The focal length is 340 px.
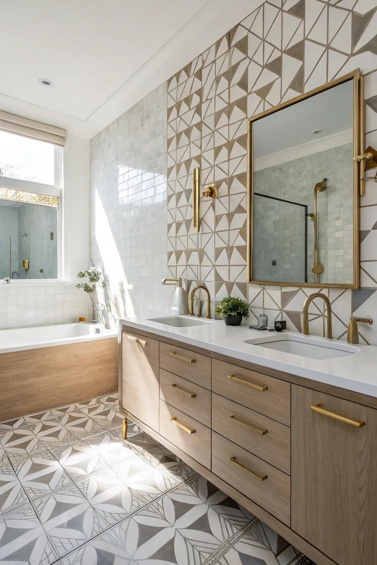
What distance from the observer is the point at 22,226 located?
363 centimetres

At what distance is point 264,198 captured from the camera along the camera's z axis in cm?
195

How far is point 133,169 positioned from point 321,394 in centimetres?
274

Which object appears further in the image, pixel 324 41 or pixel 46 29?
pixel 46 29

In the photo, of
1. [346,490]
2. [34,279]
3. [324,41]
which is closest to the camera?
[346,490]

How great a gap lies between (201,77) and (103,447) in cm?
262

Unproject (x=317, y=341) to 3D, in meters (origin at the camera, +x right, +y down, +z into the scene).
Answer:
(0.60, 0.27, 1.55)

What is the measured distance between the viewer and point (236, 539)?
1403 millimetres

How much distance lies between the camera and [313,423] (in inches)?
42.8

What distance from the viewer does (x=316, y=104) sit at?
1656mm

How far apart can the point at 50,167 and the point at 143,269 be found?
1.85 meters

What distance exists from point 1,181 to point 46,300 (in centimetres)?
132

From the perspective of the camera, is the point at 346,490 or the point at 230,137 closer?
the point at 346,490

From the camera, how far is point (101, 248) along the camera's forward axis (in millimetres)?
3812

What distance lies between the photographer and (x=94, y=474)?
187cm

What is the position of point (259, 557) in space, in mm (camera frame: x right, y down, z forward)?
(278, 1079, 1317)

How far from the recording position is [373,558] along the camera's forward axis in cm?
95

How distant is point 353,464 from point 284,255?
109cm

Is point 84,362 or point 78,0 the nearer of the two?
point 78,0

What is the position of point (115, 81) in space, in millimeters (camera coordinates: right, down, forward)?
(-639, -1772, 2951)

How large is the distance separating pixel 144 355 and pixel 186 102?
1902mm

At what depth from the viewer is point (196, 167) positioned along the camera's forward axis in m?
2.44

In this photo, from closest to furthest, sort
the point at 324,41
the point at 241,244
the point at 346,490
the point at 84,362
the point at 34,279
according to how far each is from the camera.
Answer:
the point at 346,490 < the point at 324,41 < the point at 241,244 < the point at 84,362 < the point at 34,279
